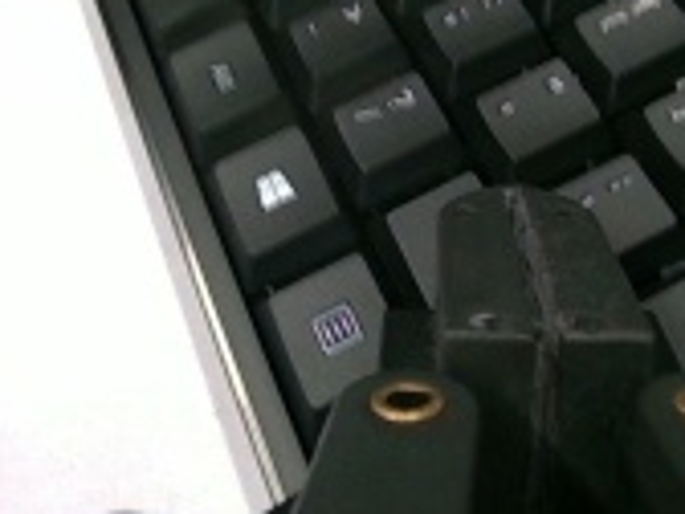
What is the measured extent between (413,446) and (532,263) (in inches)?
0.98

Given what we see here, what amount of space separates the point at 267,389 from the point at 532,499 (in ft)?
0.165

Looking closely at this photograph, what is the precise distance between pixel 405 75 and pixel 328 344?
44 millimetres

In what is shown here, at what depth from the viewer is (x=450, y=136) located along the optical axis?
0.413 ft

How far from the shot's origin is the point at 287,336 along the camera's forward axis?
0.119m

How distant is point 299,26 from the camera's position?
0.141 m

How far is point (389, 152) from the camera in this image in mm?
126

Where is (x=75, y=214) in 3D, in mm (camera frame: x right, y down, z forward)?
(-45, -8, 157)

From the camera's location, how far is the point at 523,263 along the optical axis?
82 millimetres

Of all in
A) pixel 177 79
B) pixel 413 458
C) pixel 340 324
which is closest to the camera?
pixel 413 458

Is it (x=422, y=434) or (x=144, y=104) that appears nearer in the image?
(x=422, y=434)

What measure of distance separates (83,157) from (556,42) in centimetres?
8.6

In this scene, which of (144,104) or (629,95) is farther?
(144,104)

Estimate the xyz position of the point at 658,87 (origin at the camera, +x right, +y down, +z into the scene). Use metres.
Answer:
(0.046, -0.024, 0.123)

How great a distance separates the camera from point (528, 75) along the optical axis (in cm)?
12.6

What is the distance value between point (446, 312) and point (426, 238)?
4.4 centimetres

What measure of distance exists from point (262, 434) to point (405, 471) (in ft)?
0.190

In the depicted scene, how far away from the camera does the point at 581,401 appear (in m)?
0.073

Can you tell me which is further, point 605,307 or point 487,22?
point 487,22

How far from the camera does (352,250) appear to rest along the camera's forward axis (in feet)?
0.407

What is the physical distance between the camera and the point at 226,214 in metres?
0.132

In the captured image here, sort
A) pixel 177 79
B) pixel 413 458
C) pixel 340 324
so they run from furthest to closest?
1. pixel 177 79
2. pixel 340 324
3. pixel 413 458

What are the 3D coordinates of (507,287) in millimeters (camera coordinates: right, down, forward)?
(15, 3, 79)
